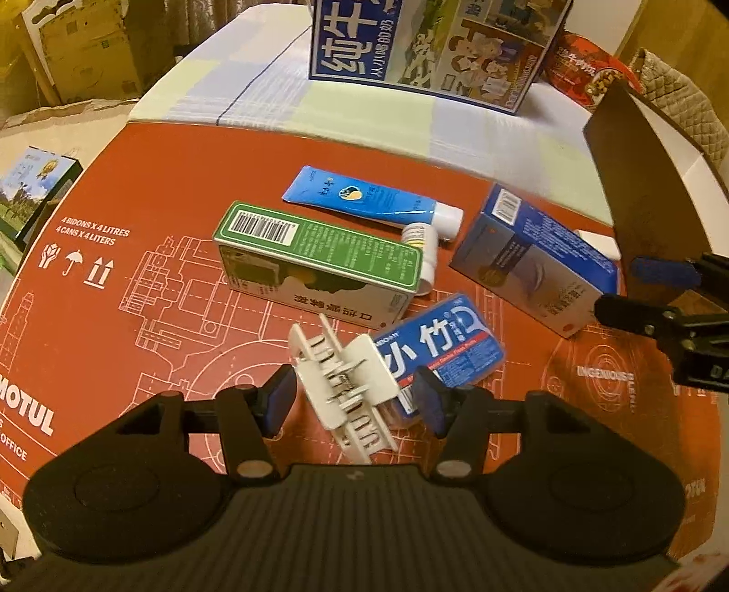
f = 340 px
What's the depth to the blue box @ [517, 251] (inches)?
8.2
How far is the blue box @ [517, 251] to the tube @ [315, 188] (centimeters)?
16.4
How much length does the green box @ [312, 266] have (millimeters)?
112
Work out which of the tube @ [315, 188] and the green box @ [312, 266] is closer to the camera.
green box
